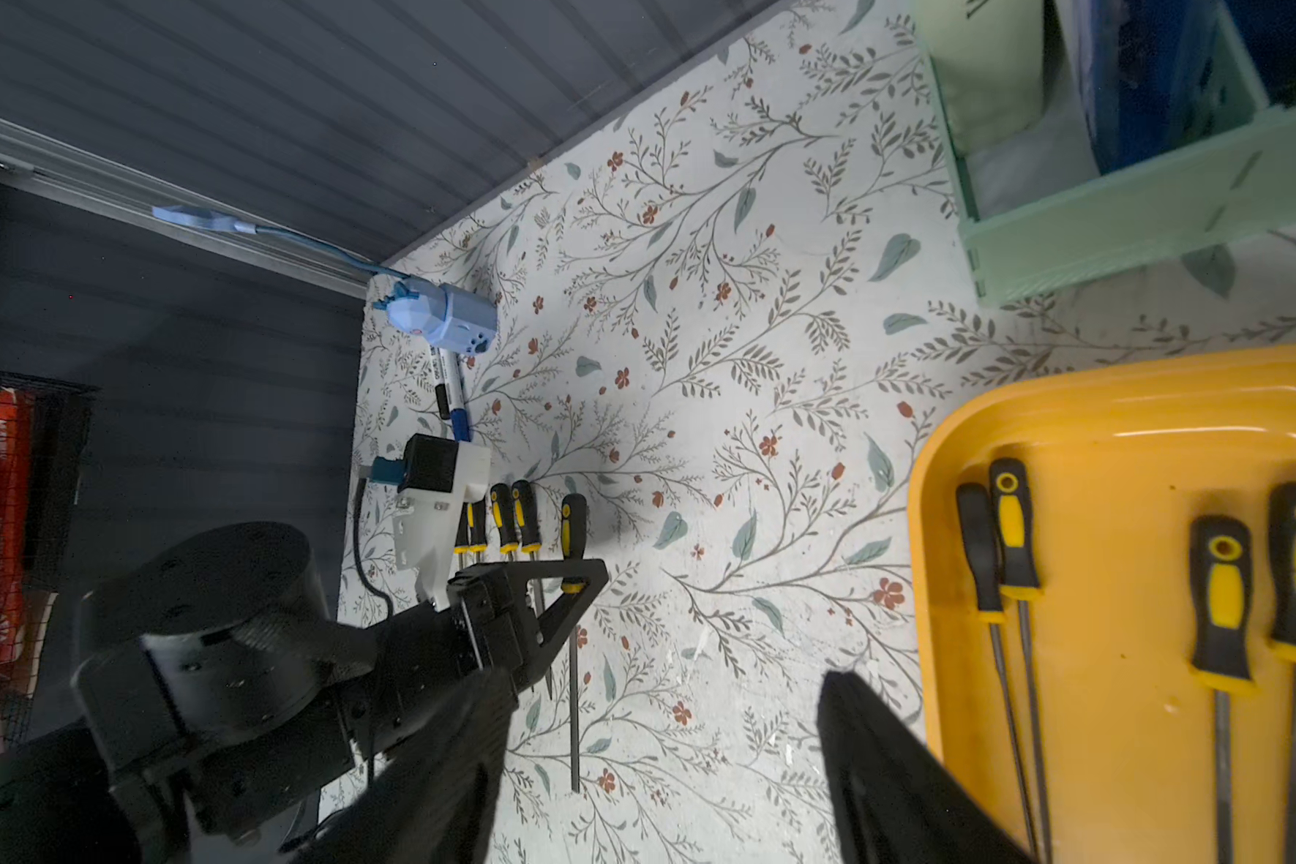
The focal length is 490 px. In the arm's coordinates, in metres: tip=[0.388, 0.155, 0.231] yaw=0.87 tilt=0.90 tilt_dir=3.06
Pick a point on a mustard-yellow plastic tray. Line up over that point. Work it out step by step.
Mustard-yellow plastic tray: at (1165, 441)
Spot straight below the gripper: (910, 594)
Error right in the picture ≈ 0.111 m
Error up in the picture ≈ 0.069 m
Picture right, in the arm's axes = (cos(yaw), sin(yaw)) = (cos(0.87), sin(0.87)) = (0.645, 0.764)
Picture up, in the arm's axes = (-sin(yaw), cos(yaw)) = (-0.764, 0.645)
Move = error right × picture right + error up × picture up = 0.111 × (0.645, 0.764) + 0.069 × (-0.764, 0.645) = (0.019, 0.129) m
Target = tip + move = (0.388, 0.155) + (0.019, 0.129) = (0.407, 0.284) m
Length of the move = √(0.019² + 0.129²) = 0.130 m
Already lined up (within 0.02 m)? 0.130 ≥ 0.02, so no
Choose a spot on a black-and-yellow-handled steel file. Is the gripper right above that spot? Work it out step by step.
Black-and-yellow-handled steel file: at (1218, 554)
Spot straight below the gripper: (910, 594)
Error right in the picture ≈ 0.118 m
Error up in the picture ≈ 0.023 m
Picture right, in the arm's axes = (cos(yaw), sin(yaw)) = (cos(0.87), sin(0.87)) = (0.645, 0.764)
Picture up, in the arm's axes = (-sin(yaw), cos(yaw)) = (-0.764, 0.645)
Move = error right × picture right + error up × picture up = 0.118 × (0.645, 0.764) + 0.023 × (-0.764, 0.645) = (0.059, 0.105) m
Target = tip + move = (0.388, 0.155) + (0.059, 0.105) = (0.447, 0.260) m
Length of the move = √(0.059² + 0.105²) = 0.120 m
Lined up (within 0.02 m)? 0.120 ≥ 0.02, so no
